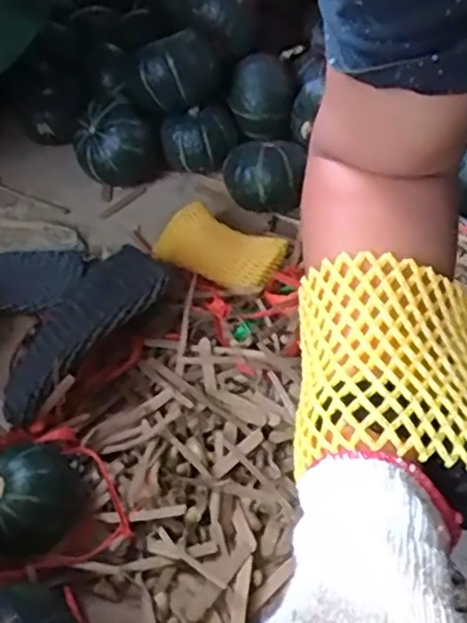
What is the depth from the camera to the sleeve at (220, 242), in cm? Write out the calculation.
Opposite edges: (165, 225), (274, 272)
Physical span across the view ≈ 11.0 cm
Span in the image = √((274 − 165)² + (272 − 225)²) = 119 px
Focal length ≈ 680 px
Depth = focal length × physical span ÷ span in the image = 680 × 11.0 ÷ 119 = 62.9 cm
